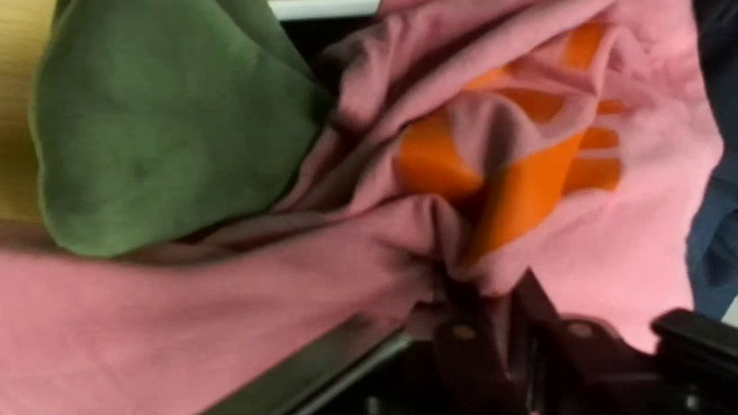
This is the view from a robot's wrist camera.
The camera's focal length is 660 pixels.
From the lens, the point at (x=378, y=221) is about sixteen centimetres away.
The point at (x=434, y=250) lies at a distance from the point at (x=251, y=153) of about five centimetres.
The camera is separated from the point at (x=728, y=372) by eleven centimetres.
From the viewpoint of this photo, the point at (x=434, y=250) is sixteen centimetres away.
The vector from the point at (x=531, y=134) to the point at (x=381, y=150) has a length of four centimetres.
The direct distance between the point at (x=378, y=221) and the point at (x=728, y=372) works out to eight centimetres.
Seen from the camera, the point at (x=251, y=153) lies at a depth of seventeen centimetres.
